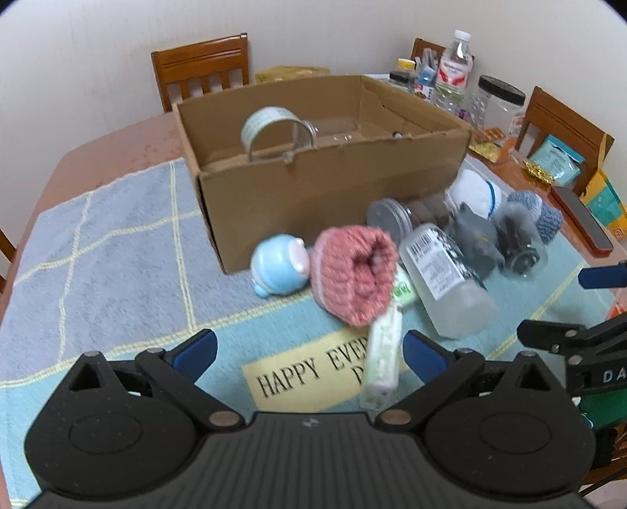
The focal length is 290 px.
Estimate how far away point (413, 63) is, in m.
0.612
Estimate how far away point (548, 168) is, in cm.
69.9
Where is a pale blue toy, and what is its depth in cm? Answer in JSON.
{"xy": [278, 266], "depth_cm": 21.3}
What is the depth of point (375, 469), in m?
0.043
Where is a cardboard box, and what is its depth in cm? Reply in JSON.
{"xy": [325, 183], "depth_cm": 22.1}
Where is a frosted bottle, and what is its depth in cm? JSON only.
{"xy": [447, 282], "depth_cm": 18.5}
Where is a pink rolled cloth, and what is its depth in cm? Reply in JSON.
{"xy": [354, 274], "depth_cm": 17.3}
